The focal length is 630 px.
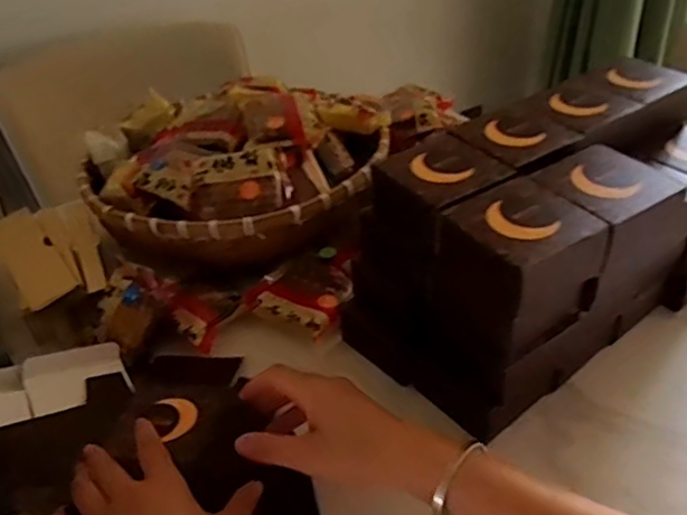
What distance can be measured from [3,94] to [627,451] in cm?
115.2

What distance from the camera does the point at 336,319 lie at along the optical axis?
0.608 meters

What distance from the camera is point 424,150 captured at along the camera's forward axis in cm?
53.4

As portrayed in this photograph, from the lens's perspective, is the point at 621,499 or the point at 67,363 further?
the point at 67,363

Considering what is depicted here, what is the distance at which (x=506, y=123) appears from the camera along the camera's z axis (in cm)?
56.8

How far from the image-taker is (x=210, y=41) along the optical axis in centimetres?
111.7

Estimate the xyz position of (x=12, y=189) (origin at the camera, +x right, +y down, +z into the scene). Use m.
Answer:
(-0.559, -0.114, 1.070)

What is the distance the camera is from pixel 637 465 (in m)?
0.502

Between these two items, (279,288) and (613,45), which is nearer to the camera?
(279,288)

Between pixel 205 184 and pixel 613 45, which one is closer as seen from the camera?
pixel 205 184

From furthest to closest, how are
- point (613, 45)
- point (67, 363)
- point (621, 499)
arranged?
point (613, 45), point (67, 363), point (621, 499)

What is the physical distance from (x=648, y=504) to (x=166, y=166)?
53.2cm

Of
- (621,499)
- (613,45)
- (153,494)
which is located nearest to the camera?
(153,494)

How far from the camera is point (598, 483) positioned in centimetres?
48.8

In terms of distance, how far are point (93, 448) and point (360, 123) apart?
44.9 centimetres

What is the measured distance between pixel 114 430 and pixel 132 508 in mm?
101

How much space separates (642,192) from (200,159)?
41.4 centimetres

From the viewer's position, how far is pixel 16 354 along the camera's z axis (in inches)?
24.63

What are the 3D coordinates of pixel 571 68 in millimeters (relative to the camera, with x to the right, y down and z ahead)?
(535, -443, 1489)

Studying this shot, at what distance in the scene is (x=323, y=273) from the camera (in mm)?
658

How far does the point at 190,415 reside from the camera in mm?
528

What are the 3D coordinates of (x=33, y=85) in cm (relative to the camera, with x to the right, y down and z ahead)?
(-57.3, -31.7, 116.8)

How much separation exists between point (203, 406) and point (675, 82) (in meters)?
0.526
